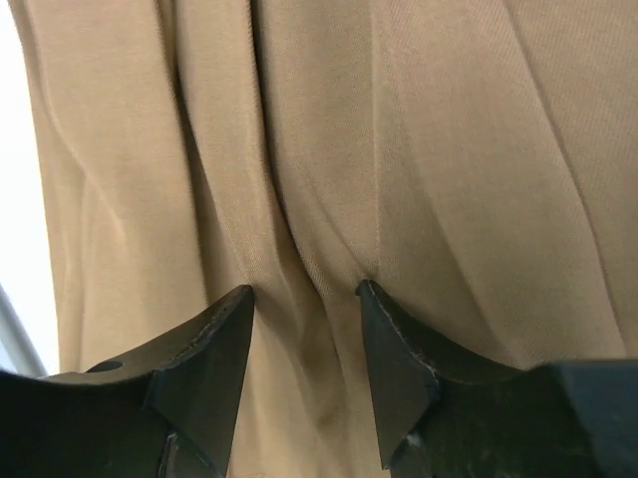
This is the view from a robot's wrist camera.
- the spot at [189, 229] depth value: 15.4 centimetres.
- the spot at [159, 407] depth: 6.4 centimetres.
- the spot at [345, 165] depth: 13.3 centimetres.
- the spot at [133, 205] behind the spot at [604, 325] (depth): 3.5 centimetres.
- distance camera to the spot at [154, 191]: 15.2 centimetres.
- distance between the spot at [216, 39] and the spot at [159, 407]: 11.8 centimetres.
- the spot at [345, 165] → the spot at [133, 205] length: 8.5 centimetres.
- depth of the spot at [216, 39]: 13.2 centimetres.
